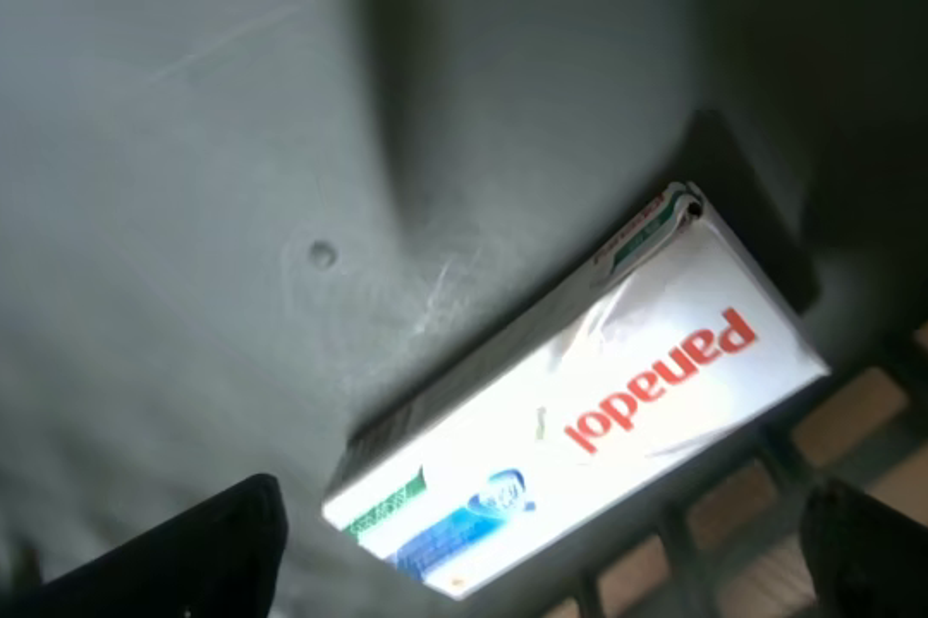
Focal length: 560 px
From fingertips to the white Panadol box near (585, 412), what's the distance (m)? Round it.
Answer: Roughly 0.04 metres.
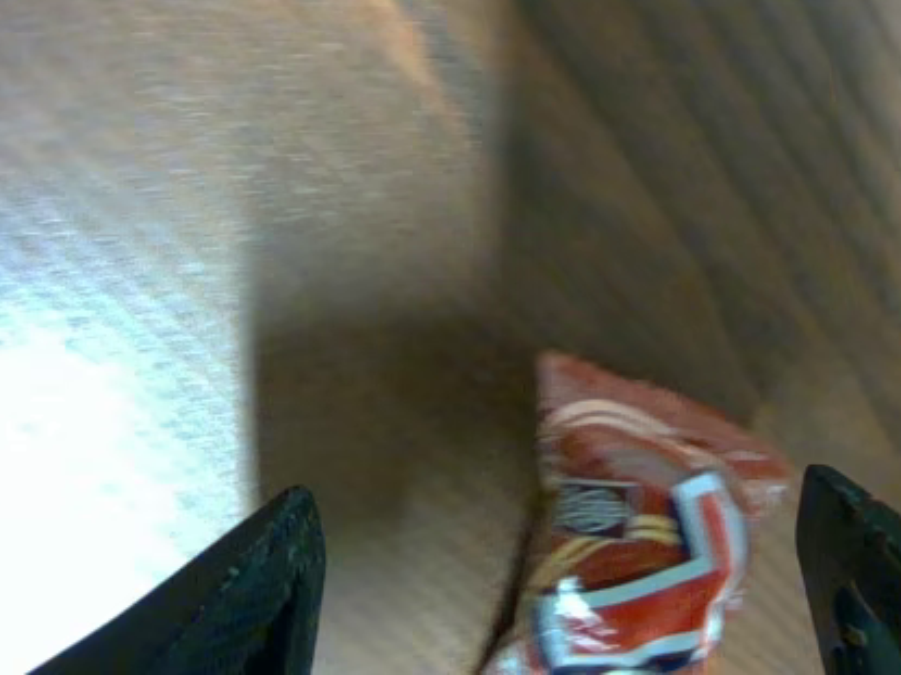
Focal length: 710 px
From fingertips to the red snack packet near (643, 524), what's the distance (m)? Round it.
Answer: Roughly 0.02 metres.
